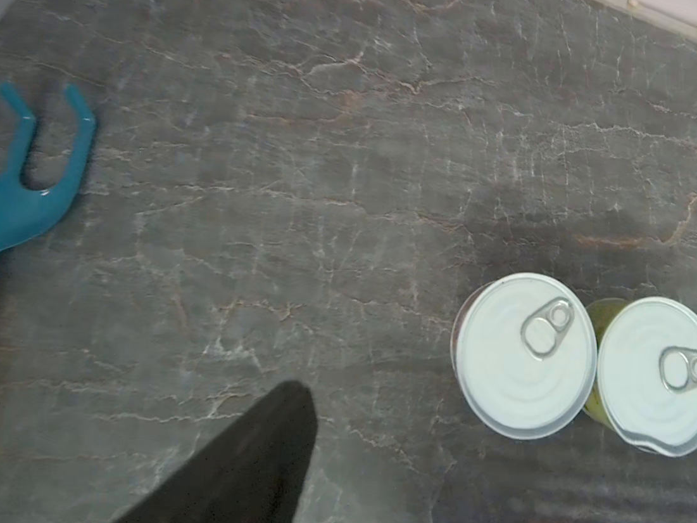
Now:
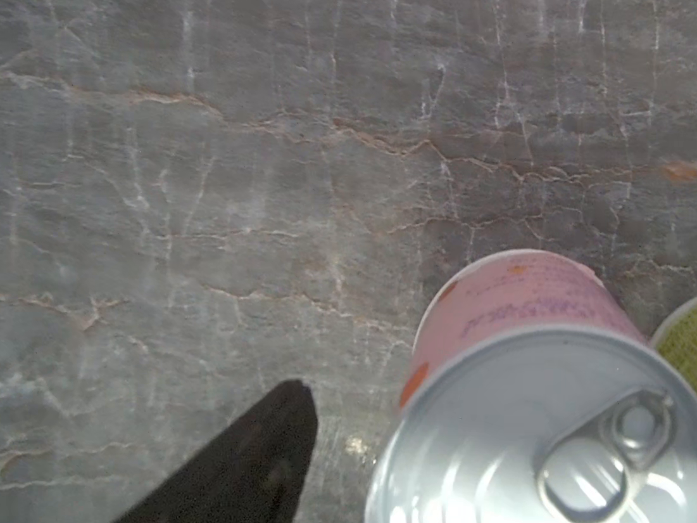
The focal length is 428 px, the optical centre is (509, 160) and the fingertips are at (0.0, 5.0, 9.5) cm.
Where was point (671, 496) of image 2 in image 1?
[573, 347]
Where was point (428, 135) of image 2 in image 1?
[462, 222]
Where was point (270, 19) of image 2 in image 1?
[392, 168]
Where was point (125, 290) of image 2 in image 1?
[305, 299]
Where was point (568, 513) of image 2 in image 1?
[535, 353]
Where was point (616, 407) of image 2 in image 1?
[550, 306]
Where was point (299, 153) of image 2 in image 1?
[400, 229]
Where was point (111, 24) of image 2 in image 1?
[320, 169]
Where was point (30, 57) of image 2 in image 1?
[280, 183]
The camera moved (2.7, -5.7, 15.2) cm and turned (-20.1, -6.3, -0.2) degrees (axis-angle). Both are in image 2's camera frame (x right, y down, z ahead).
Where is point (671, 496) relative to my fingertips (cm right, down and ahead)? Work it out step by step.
Match in image 1: (573, 347)
Lens distortion: small
With the camera's turn undone = (573, 347) rotated by (20.1, 6.3, 0.2) degrees = (615, 188)
Parallax in y = 188 - 496 = -308 px
Pixels from centre = 188 - 160 = 28 px
Depth = (focal length * move down - pixels from centre * move ahead) / parallax = (428 * (-5.7) - 28 * 15.2) / (-308) = (-2439.6 - 425.6) / (-308) = -2865.2 / (-308) = 9.3 cm
Right of the camera ~ 3.5 cm
Down from the camera ~ 6.9 cm
Offset = (right, down, depth) - fingertips = (3.5, 6.9, 9.3) - (0.0, 5.0, 9.5) = (3.5, 1.9, -0.2) cm
Between the fingers? maybe
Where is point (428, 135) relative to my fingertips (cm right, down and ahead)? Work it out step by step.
Match in image 1: (462, 222)
Lens distortion: small
With the camera's turn undone = (462, 222) rotated by (20.1, 6.3, 0.2) degrees = (510, 70)
Parallax in x = 510 - 428 = 82 px
Pixels from centre = 510 - 509 = 1 px
Depth = (focal length * move right - pixels from centre * move ahead) / parallax = (428 * 2.7 - 1 * 15.2) / 82 = (1155.6 - 15.2) / 82 = 1140.4 / 82 = 13.9 cm
Right of the camera = (x - centre x) * depth / focal length = (428 - 509) * 13.9 / 428 = -2.6 cm
Down from the camera = (y - centre y) * depth / focal length = (135 - 160) * 13.9 / 428 = -0.8 cm
Offset = (right, down, depth) - fingertips = (-2.6, -0.8, 13.9) - (0.0, 5.0, 9.5) = (-2.6, -5.8, 4.4) cm
Between the fingers? no
